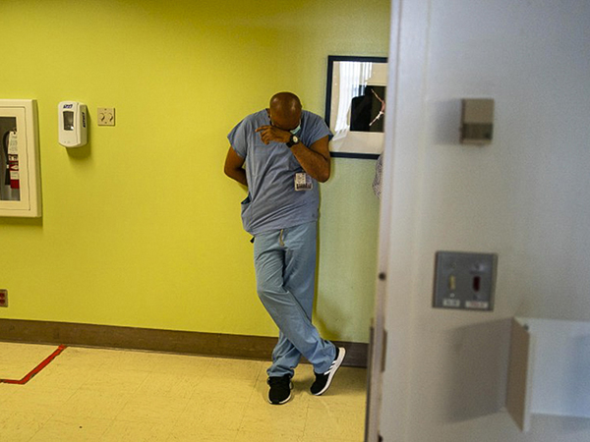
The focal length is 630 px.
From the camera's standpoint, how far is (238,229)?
3718 mm

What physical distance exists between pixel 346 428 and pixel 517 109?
6.97 feet

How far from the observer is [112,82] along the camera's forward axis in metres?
3.63

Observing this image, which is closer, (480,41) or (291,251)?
(480,41)

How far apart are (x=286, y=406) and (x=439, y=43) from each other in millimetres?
2396

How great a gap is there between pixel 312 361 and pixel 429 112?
7.59 ft

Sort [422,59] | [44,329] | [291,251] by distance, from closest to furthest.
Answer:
[422,59] → [291,251] → [44,329]

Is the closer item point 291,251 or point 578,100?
point 578,100

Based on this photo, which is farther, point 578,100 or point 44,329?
point 44,329

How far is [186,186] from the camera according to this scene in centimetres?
370

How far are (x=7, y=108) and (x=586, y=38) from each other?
3345 mm

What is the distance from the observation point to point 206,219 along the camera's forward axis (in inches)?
147

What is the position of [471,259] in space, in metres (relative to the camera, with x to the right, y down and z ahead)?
(0.35, 0.08, 1.27)

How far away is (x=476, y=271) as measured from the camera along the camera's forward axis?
128 centimetres

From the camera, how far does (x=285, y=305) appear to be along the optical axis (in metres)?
3.23

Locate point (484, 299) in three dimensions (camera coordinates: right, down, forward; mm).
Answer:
(383, 158, 1286)

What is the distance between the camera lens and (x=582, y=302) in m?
1.29

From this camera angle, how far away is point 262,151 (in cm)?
326

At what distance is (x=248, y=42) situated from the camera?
355cm

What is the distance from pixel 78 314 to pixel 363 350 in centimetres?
179

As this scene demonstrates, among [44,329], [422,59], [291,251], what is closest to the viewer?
[422,59]

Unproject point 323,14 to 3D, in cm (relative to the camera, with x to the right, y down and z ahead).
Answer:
(15, -115, 349)

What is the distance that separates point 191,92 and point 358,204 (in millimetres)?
1163
